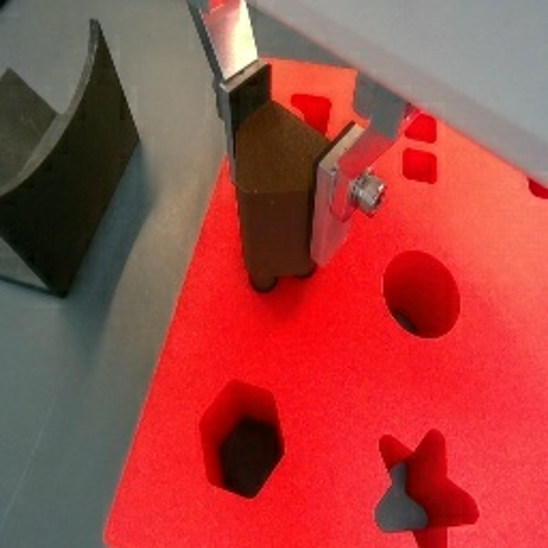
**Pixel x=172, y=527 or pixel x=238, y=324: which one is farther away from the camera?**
It would be pixel x=238, y=324.

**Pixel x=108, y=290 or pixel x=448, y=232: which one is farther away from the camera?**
It would be pixel x=108, y=290.

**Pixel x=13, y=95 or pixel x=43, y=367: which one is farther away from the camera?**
It would be pixel x=13, y=95.

